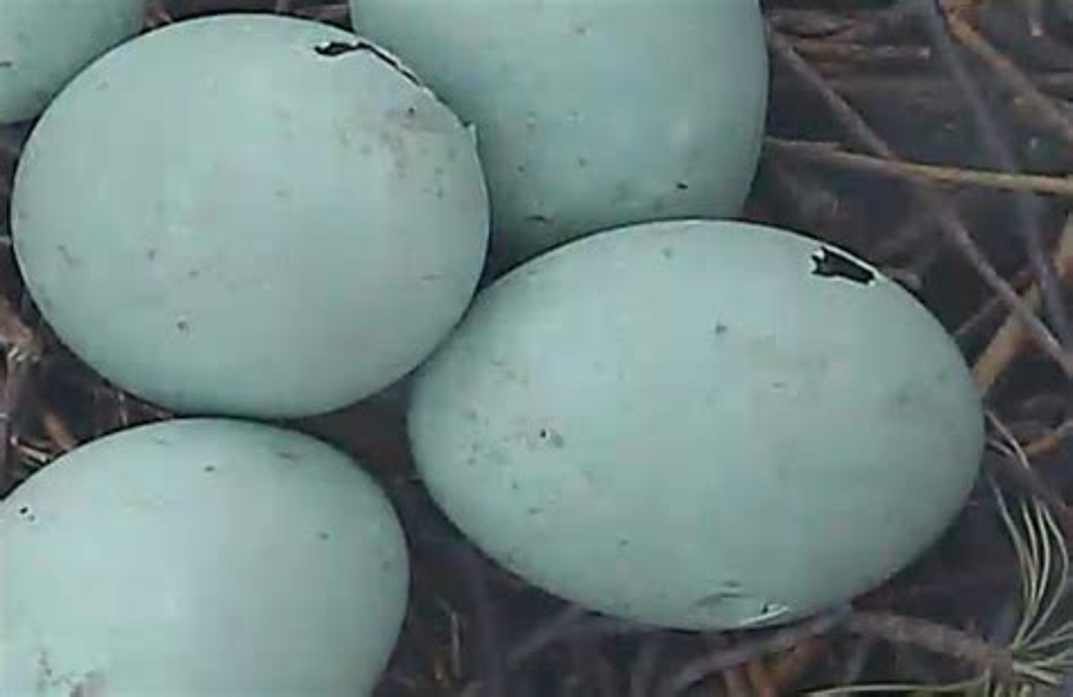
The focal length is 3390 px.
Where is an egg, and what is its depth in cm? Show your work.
Location: (698, 424)
Opposite edges: (408, 419), (979, 433)
Size in pixels = √((979 − 408)² + (433 − 419)²) = 571 px
True size ≈ 6.2 cm
Depth = focal length × true size / size in pixels = 3390 × 6.2 / 571 = 36.8 cm
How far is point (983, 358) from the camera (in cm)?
40.6
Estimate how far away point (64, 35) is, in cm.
38.1
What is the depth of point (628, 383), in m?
0.36
